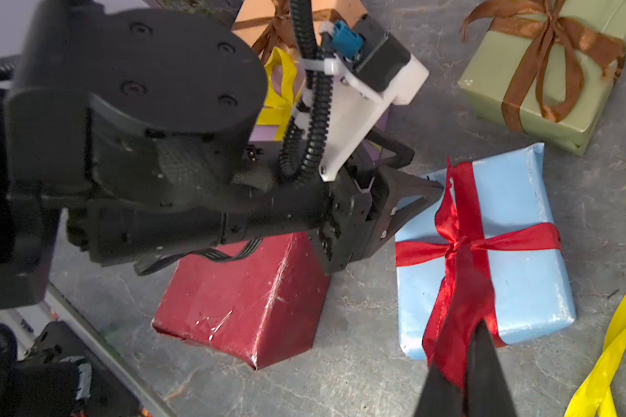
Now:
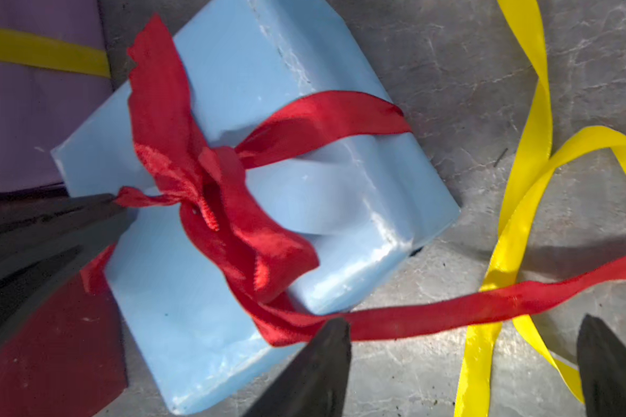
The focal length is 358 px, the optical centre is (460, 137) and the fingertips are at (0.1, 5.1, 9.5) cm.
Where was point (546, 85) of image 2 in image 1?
out of view
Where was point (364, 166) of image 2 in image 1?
[559, 268]
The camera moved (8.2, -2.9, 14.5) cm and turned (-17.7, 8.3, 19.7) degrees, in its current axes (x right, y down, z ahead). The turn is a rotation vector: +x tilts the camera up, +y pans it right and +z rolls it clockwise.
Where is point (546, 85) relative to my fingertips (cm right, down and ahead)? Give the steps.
Same point in image 1: out of view, so can't triangulate
Depth: about 19.2 cm
Right of the camera: about 4.6 cm
Down from the camera: about -2.6 cm
Offset = (right, down, depth) - fingertips = (4.6, -2.6, 19.2) - (0.1, 5.1, 9.5) = (4.5, -7.7, 9.7) cm
If I closed now, would that point be between the fingertips? no
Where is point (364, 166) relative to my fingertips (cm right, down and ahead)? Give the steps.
Same point in image 1: (559, 268)
Lens distortion: small
Corrected for the turn = (559, 268) rotated by (17.7, -8.3, -19.7) degrees = (519, 123)
Disparity in x = 519 - 364 = 155 px
Pixels from centre = 519 - 460 = 59 px
Depth = (focal length * move right - pixels from centre * move ahead) / disparity = (358 * 8.2 - 59 * 14.5) / 155 = (2935.6 - 855.5) / 155 = 2080.1 / 155 = 13.4 cm
Right of the camera = (x - centre x) * depth / focal length = (364 - 460) * 13.4 / 358 = -3.6 cm
Down from the camera = (y - centre y) * depth / focal length = (166 - 137) * 13.4 / 358 = 1.1 cm
Offset = (right, down, depth) - fingertips = (-3.6, 1.1, 13.4) - (0.1, 5.1, 9.5) = (-3.7, -4.0, 3.9) cm
If I closed now, would that point be between the fingertips? no
